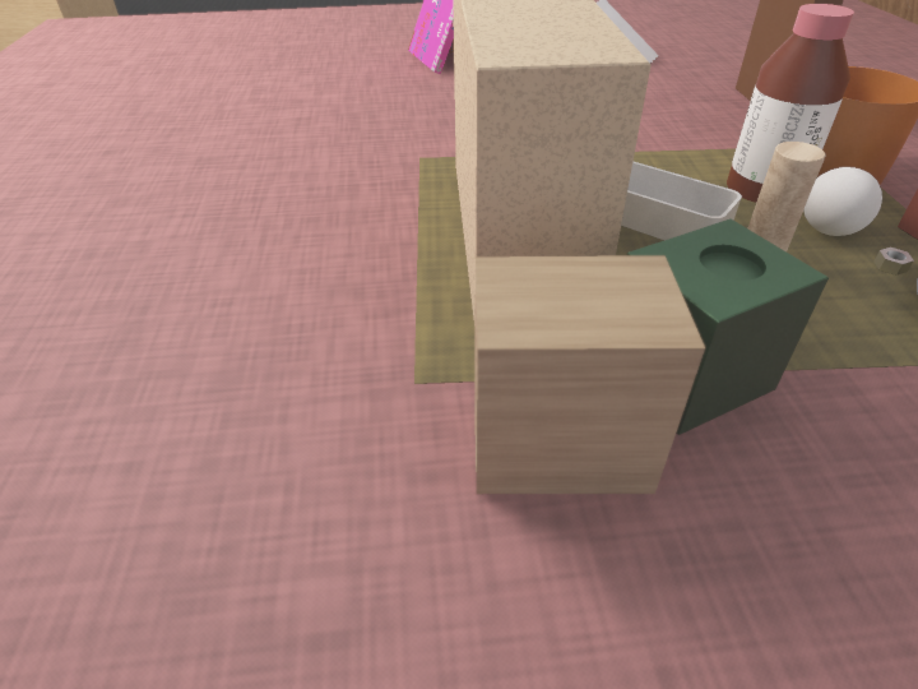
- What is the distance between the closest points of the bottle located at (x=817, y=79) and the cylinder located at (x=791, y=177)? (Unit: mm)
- approx. 63 millimeters
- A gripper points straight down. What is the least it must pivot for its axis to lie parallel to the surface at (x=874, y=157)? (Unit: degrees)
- approx. 3 degrees
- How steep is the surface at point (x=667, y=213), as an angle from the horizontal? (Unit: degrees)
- approx. 90 degrees
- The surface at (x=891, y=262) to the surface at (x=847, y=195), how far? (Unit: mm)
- approx. 48 millimeters
